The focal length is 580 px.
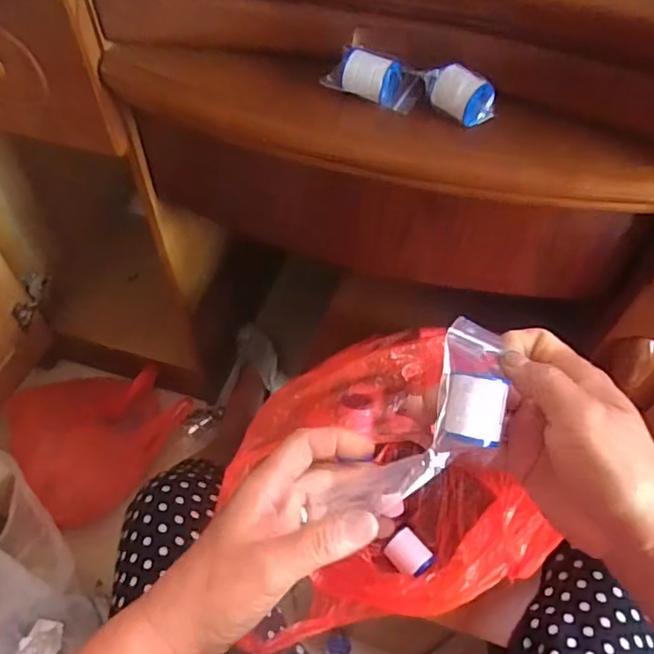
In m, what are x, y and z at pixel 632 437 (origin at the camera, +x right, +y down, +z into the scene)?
(0.148, 0.054, 0.281)

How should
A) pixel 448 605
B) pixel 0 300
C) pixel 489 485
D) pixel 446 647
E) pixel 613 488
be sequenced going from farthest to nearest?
1. pixel 0 300
2. pixel 446 647
3. pixel 489 485
4. pixel 448 605
5. pixel 613 488

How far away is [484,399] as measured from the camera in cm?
31.0

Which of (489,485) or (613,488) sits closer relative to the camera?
(613,488)

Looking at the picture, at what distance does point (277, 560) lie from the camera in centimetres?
28.2

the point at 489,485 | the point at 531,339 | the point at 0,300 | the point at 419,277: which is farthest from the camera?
the point at 0,300

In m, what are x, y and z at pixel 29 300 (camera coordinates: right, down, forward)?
(-0.505, -0.046, 0.987)

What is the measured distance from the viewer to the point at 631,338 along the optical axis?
0.53 m

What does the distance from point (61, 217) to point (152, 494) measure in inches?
26.14

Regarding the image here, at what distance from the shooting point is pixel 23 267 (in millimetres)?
1020

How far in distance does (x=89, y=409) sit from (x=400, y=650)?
594mm

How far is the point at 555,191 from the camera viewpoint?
41.7 cm

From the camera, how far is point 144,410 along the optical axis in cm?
98.3

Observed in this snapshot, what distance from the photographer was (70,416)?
3.035 ft

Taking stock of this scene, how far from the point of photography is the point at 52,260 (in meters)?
1.05

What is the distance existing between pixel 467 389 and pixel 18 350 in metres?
0.92

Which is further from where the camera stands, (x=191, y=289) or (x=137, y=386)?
(x=137, y=386)

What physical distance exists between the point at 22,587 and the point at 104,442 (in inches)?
11.97

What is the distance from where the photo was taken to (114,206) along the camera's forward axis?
106.0 centimetres

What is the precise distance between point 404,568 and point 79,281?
0.85 meters

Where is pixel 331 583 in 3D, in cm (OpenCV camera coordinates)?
(0.4, 21.8, 49.2)

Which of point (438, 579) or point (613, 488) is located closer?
point (613, 488)
